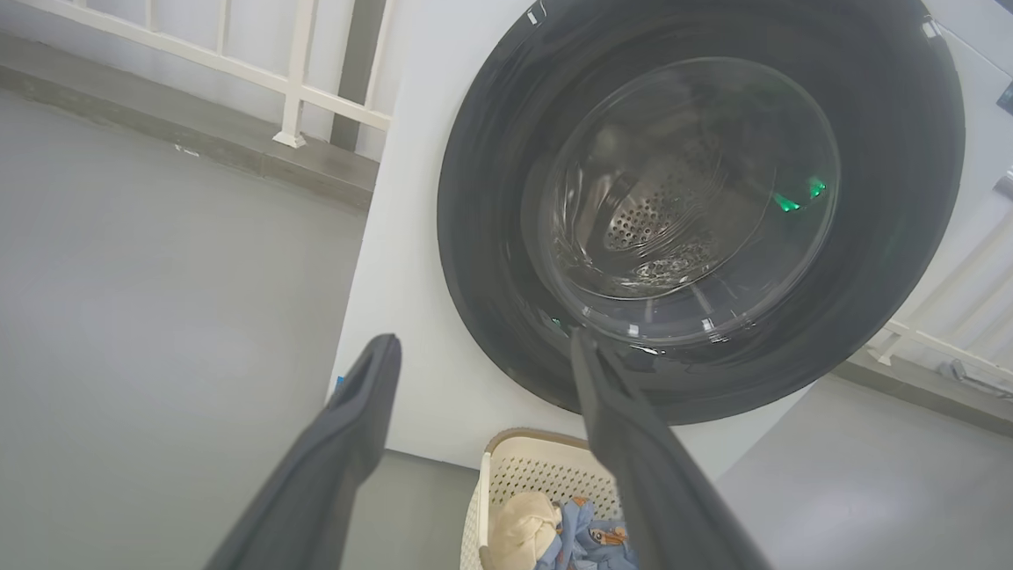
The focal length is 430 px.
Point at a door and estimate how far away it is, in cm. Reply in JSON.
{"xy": [499, 135], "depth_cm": 37.5}
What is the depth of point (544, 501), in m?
0.530
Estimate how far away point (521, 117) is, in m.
0.371
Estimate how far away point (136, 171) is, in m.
1.001
